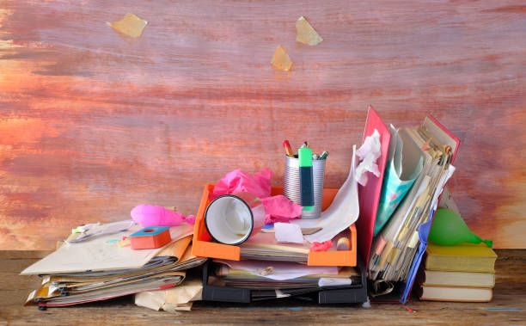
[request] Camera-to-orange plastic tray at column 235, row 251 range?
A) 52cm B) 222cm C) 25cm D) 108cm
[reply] D
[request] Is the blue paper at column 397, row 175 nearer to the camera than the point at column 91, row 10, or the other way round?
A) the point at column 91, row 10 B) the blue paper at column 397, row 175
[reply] B
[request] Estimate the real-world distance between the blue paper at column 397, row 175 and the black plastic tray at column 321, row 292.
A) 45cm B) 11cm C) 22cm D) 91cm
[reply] C
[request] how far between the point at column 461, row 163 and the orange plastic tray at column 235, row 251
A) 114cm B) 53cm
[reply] B
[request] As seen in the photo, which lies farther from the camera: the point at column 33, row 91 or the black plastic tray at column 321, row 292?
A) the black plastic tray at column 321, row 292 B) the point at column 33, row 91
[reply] B
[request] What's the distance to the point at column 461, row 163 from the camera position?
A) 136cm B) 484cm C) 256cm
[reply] A
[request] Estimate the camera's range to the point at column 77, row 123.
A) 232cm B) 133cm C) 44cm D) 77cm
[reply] B
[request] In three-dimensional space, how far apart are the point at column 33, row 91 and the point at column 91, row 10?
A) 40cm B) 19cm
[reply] B
